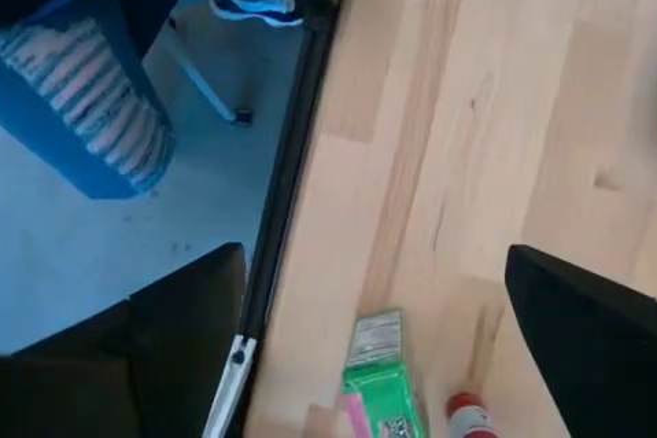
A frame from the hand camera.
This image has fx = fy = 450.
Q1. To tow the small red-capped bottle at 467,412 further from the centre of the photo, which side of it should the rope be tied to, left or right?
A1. right

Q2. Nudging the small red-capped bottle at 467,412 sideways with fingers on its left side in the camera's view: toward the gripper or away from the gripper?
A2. away from the gripper

